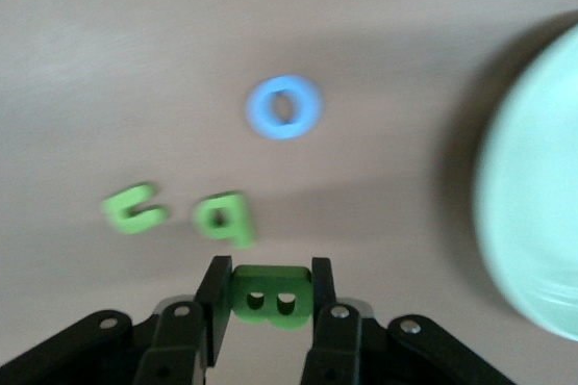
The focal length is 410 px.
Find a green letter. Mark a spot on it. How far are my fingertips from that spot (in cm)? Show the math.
Where the fingertips would meet: pixel (270, 292), depth ≈ 16.4 cm
Green letter: pixel (269, 297), depth ≈ 14.7 cm
Forward = object depth − fingertip depth = 14.7 − 16.4 = -1.7 cm
Right of the fingertips ≈ 0.1 cm
Down from the fingertips ≈ -0.5 cm
Distance = √(forward² + right² + down²) = √((-1.7)² + 0.1² + (-0.5)²) = 1.8 cm
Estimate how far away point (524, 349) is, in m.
0.26
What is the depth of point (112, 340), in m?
0.10
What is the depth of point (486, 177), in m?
0.21
